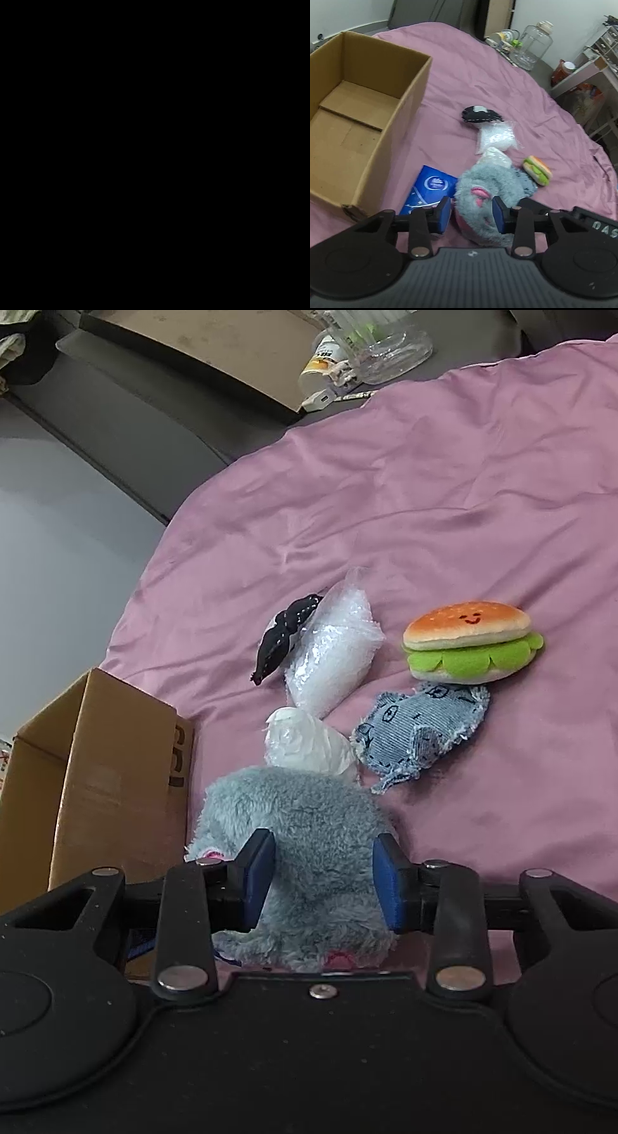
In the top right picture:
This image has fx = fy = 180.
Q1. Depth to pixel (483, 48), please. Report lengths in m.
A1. From the lens, pixel (483, 48) is about 0.466 m away.

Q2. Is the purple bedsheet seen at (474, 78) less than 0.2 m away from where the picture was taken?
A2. nope

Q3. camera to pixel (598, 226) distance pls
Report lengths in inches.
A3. In this image, the depth of pixel (598, 226) is roughly 3.6 in.

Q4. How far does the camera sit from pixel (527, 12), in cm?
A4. From where the picture was taken, pixel (527, 12) is about 70.2 cm away.

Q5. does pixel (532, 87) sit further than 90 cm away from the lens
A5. nope

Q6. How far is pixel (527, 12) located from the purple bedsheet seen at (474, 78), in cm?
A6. From pixel (527, 12) to the purple bedsheet seen at (474, 78) it is 77.8 cm.

